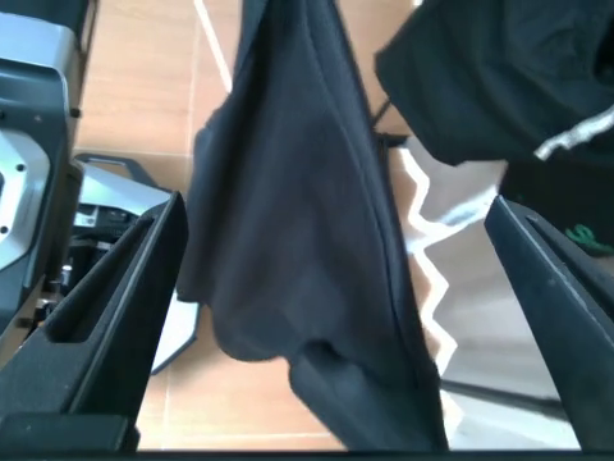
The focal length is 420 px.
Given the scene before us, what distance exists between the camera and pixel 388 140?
4.536ft

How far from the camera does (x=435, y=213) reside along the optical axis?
4.281ft

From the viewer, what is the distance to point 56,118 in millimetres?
436

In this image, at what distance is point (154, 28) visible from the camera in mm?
1371

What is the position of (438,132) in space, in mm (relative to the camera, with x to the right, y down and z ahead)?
(233, -175, 738)

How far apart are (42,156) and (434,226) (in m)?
1.140

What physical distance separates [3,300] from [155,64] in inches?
45.30

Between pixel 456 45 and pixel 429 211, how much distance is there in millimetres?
790

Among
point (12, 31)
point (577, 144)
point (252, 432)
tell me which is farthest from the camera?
point (252, 432)

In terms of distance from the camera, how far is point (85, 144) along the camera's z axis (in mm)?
1251

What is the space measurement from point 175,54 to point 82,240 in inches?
27.47

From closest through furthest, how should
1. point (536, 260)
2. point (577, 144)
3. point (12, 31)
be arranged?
point (536, 260)
point (12, 31)
point (577, 144)

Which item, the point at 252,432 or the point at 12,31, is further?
the point at 252,432

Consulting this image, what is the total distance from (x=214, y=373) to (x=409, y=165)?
87.8 centimetres

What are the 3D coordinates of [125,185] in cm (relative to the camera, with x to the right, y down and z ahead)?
(-47.1, -11.9, 107.8)

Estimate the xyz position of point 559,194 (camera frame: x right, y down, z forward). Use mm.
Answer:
(419, -61, 684)

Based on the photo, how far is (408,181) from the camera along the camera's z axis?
4.428 feet

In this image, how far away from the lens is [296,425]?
3.837ft

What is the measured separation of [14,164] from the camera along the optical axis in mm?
400

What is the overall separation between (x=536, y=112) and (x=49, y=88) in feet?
1.994

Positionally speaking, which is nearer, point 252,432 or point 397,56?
point 397,56

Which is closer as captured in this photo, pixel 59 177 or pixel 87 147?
pixel 59 177

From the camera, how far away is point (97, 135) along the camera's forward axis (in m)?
1.267
